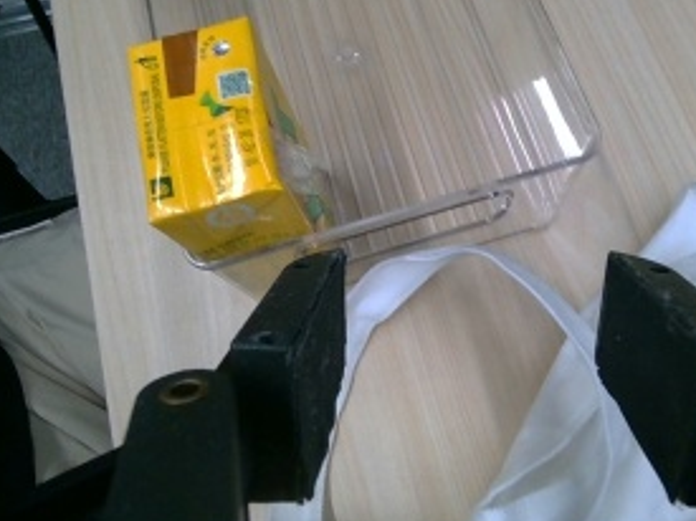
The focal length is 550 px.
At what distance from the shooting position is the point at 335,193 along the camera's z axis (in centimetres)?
28.5

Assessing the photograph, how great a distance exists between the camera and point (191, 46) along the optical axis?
0.180 meters

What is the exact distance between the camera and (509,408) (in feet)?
0.787

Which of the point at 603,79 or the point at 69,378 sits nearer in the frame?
the point at 603,79

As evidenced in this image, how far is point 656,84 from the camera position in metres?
0.274

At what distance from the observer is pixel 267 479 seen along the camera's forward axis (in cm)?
7.2

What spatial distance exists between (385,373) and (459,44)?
18.5cm

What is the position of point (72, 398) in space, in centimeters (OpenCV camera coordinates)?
(-17.3, 8.8, 37.6)

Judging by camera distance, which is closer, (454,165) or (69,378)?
(454,165)

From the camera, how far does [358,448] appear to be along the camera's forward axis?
0.246 m

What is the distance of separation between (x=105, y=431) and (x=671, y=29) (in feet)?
1.372

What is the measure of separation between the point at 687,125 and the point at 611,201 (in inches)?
2.43

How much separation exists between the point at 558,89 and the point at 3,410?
367mm

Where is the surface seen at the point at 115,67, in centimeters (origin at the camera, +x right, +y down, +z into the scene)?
(-13.0, -11.0, 32.8)

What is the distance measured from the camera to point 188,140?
0.559ft

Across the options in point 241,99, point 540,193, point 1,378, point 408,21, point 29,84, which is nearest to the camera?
point 241,99

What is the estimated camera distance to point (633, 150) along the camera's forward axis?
265 mm

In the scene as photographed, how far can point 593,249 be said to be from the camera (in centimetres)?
25.4

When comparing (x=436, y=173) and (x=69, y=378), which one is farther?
(x=69, y=378)

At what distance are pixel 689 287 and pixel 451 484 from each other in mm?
181

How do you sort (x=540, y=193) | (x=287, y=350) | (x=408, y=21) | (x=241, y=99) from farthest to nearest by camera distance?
(x=408, y=21) > (x=540, y=193) > (x=241, y=99) > (x=287, y=350)

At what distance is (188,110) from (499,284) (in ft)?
0.516

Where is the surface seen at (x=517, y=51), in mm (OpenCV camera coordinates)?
(94, -116, 293)
